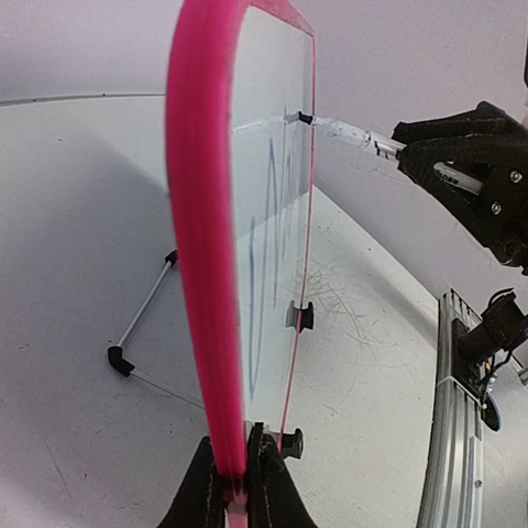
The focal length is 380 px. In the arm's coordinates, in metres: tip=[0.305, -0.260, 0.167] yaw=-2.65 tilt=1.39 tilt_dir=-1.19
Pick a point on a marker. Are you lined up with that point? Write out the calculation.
Marker: at (338, 131)
Spot straight below the gripper: (111, 526)
Error right in the image ≈ 0.015 m
Error up in the image ≈ 0.115 m
Image right, in the arm's axes = (cos(yaw), sin(yaw)) = (cos(-2.65), sin(-2.65)) = (-0.882, -0.472)
Image up, in the arm's axes = (-sin(yaw), cos(yaw)) = (0.472, -0.882)
Move = error right × image right + error up × image up = 0.015 × (-0.882, -0.472) + 0.115 × (0.472, -0.882) = (0.041, -0.109) m
New position = tip + move = (0.305, -0.260) + (0.041, -0.109) = (0.346, -0.369) m
Distance to move = √(0.041² + (-0.109)²) = 0.116 m
Lined up (within 0.02 m)? 0.116 ≥ 0.02, so no
